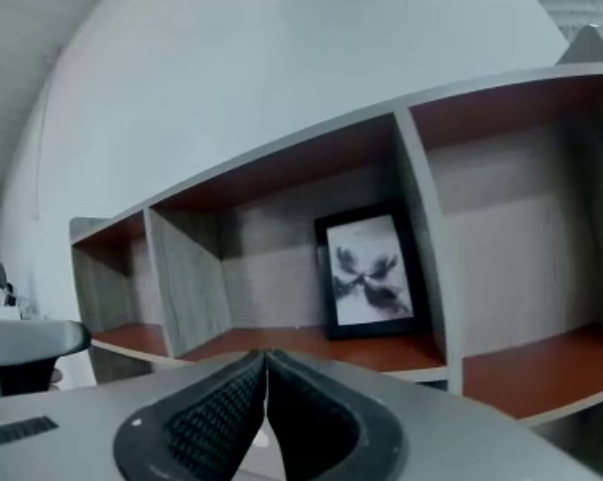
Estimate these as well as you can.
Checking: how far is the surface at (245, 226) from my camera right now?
37.0 cm
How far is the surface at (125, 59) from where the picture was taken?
51.9 cm
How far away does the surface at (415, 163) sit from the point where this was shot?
17.1 cm
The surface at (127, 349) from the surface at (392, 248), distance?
41.2 cm
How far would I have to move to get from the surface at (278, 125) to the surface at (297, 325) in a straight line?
30.9 cm
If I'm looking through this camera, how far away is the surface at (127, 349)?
29.8 cm
